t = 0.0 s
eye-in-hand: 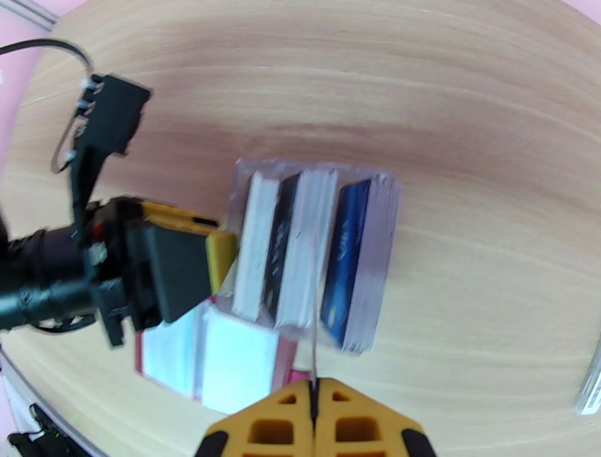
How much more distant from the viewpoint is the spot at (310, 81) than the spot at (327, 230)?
6.8 centimetres
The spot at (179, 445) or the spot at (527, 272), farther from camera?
the spot at (179, 445)
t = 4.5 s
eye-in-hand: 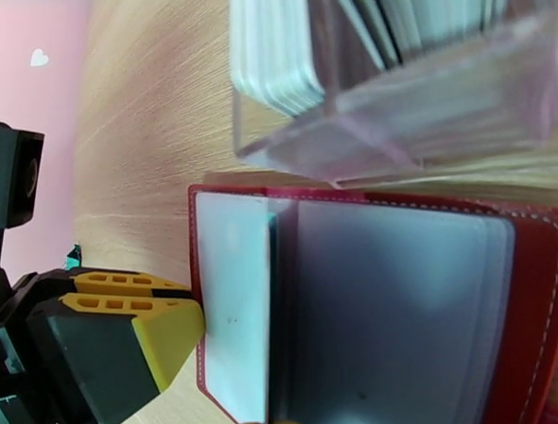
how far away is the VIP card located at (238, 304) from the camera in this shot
14.9 centimetres
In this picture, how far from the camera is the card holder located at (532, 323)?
6.5 centimetres
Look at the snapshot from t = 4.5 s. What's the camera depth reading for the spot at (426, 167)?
9.4 centimetres
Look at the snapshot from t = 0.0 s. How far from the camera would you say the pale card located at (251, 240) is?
18.5 centimetres
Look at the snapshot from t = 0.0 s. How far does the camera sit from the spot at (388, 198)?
15.1 centimetres
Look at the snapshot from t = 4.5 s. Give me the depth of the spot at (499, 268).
7.1 centimetres
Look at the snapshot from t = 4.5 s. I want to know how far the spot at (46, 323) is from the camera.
13.1 centimetres
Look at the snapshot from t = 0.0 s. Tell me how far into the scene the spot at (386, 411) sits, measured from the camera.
6.9 centimetres
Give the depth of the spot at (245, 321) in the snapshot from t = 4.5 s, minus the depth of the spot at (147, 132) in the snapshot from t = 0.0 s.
-12.0 centimetres
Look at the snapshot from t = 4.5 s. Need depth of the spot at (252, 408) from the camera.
14.1 centimetres
